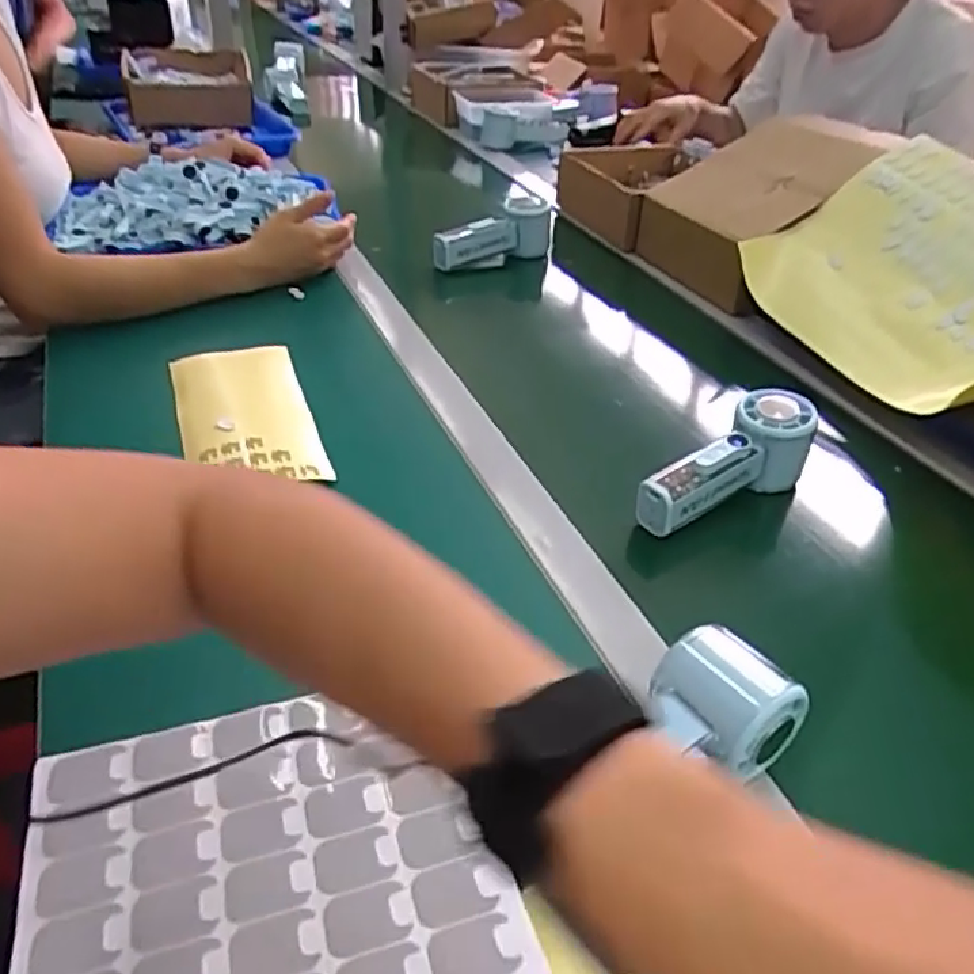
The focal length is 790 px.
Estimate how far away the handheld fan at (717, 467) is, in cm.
58.8
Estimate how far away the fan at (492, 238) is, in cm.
95.2
